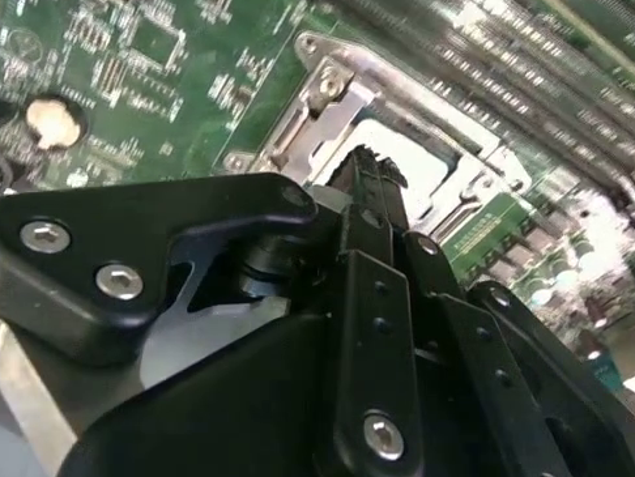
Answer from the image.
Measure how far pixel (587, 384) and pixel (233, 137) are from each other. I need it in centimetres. I get 14.5 centimeters.
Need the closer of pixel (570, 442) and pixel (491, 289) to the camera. Pixel (570, 442) is in front.
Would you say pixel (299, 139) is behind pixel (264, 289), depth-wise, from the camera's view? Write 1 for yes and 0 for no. 1
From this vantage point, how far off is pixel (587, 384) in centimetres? Maybe 9.9 centimeters.
